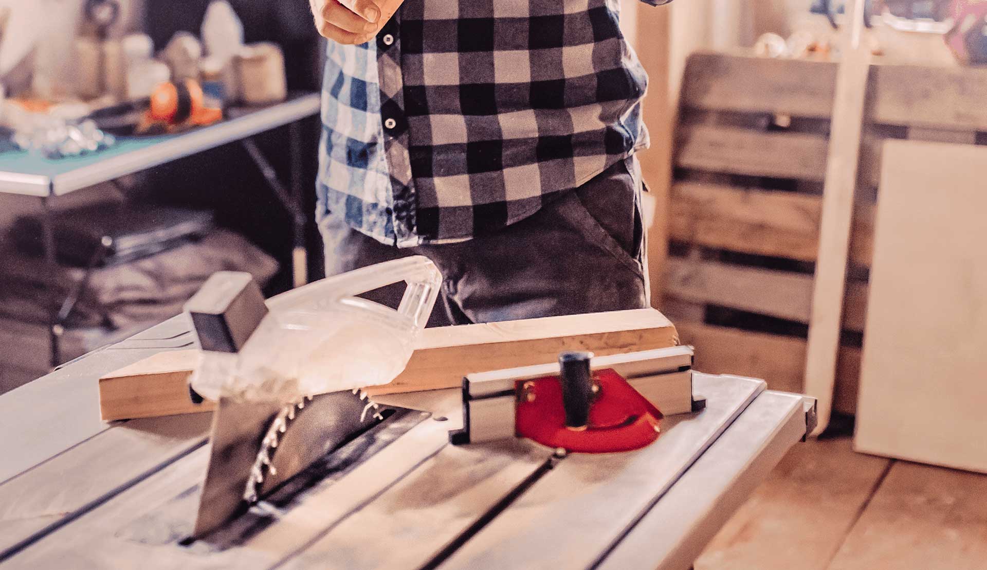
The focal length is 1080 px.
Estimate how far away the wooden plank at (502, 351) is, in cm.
120.1
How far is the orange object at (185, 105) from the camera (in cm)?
249.8
